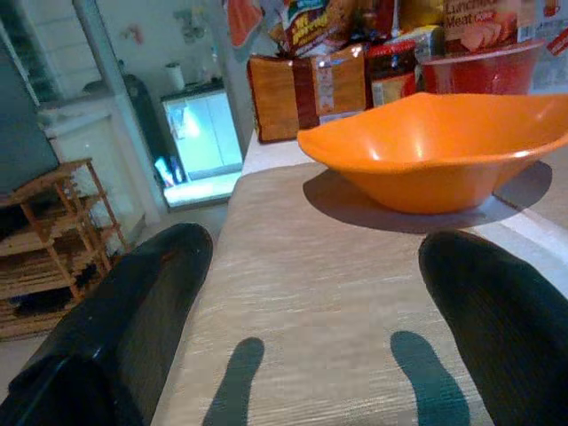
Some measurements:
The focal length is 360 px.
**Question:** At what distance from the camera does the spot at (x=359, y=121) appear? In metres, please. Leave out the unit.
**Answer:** 0.341

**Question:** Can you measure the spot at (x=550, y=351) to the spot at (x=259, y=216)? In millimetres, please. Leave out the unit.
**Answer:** 257

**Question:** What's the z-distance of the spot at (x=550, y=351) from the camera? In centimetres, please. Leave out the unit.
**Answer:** 5.8

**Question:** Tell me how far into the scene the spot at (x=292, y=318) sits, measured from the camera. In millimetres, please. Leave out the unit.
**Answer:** 185

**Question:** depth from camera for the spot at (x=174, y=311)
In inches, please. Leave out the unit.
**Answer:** 3.2

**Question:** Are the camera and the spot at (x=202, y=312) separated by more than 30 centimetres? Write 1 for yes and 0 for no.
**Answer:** 0

